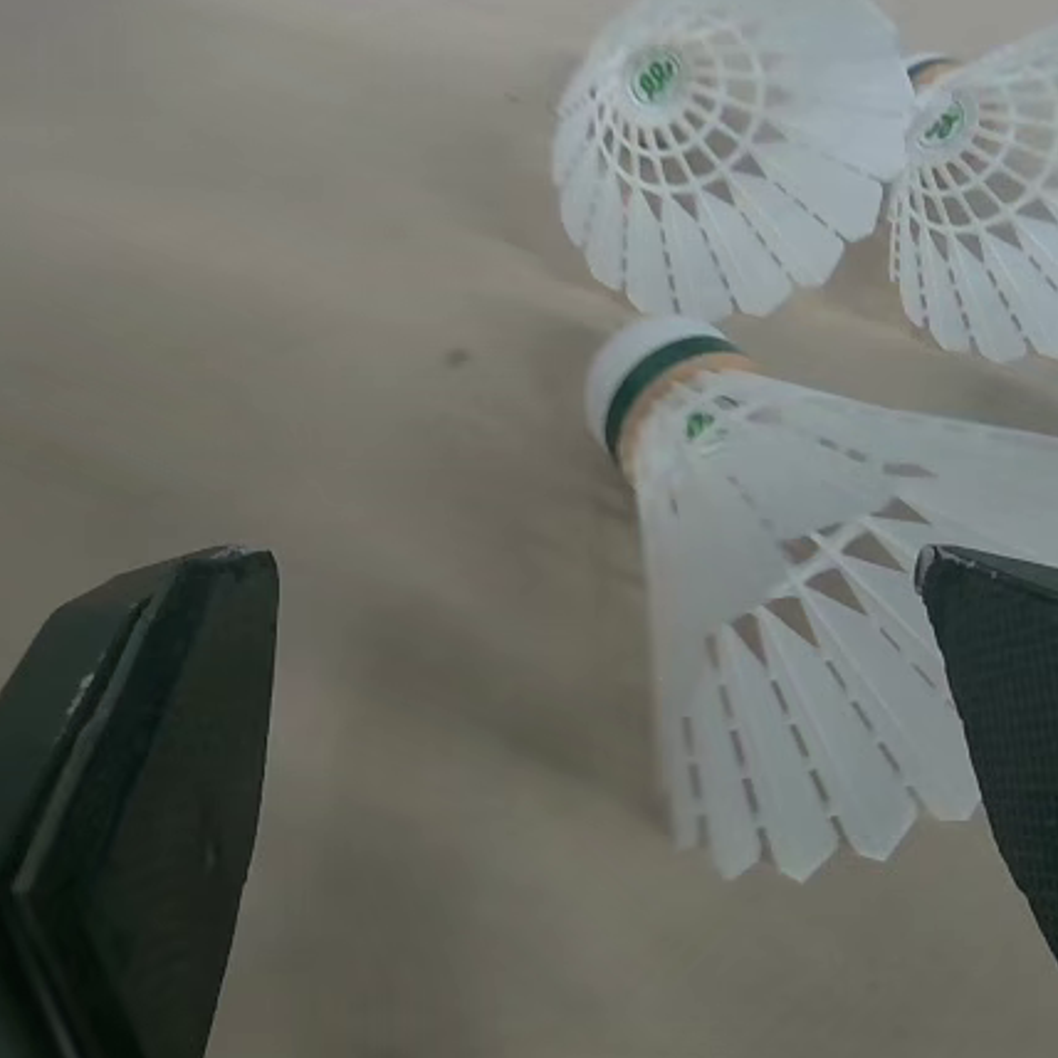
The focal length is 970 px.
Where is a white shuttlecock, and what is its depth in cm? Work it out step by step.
Location: (737, 110)
Endpoints: (596, 275), (869, 2)
Apparent span = sqrt((869 - 596)^2 + (275 - 2)^2) = 386 px
Physical span: about 7.3 cm
Depth = focal length * physical span / apparent span = 970 * 7.3 / 386 = 18.3 cm
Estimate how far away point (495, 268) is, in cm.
18.0
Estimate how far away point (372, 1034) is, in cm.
8.9
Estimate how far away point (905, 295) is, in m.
0.19
